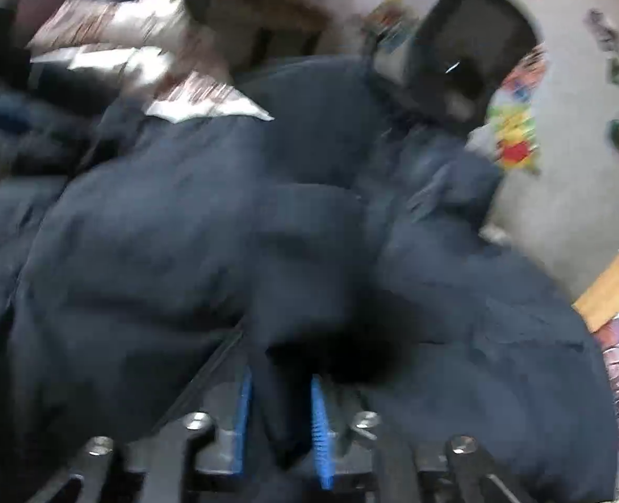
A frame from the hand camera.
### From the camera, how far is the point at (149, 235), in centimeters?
19.3cm

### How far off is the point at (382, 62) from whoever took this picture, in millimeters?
891mm

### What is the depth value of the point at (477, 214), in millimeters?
334mm

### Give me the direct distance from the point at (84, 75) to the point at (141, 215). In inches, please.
9.5in

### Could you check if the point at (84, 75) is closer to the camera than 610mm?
yes

